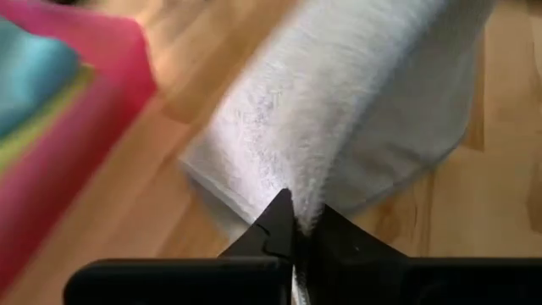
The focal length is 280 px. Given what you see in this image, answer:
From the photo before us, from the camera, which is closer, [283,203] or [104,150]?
[283,203]

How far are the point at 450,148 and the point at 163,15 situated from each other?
382mm

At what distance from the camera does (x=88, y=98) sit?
213mm

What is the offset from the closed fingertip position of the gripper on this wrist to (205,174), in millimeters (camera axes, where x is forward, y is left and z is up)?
(110, 64, 3)

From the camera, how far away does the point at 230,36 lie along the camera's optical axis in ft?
1.12

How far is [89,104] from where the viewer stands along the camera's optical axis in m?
0.21

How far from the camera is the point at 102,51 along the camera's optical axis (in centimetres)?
25.6

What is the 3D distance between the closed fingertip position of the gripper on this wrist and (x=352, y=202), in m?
0.11

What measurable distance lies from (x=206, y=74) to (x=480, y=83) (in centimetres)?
29.6

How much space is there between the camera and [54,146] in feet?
0.64

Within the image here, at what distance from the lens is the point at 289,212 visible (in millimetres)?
83

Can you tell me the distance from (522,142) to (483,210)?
89 mm

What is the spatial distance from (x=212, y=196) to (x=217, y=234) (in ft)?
0.10

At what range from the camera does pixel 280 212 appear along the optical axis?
8.2 centimetres

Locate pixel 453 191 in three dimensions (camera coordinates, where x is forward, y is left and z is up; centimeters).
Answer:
(22.1, -14.7, -3.0)

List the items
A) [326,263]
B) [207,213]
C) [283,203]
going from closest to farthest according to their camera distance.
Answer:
[326,263]
[283,203]
[207,213]

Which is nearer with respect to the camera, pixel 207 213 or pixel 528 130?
pixel 207 213

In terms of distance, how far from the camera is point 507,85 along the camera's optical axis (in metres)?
0.29

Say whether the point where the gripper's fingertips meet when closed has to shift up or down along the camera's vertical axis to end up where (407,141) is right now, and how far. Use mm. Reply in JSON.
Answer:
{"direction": "up", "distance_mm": 30}

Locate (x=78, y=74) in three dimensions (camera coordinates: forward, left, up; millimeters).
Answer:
(217, 156, 64)

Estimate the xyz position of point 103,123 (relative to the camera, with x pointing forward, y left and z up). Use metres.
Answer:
(0.235, 0.147, 0.027)

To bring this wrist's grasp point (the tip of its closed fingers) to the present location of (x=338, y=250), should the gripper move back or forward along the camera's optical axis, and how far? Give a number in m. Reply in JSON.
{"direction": "back", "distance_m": 0.048}

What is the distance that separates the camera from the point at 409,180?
0.23m

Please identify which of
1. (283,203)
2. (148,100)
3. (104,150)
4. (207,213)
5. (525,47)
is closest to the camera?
(283,203)

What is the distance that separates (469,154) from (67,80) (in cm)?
33.9

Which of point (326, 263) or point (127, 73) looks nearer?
point (326, 263)

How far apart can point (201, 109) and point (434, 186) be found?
223 millimetres
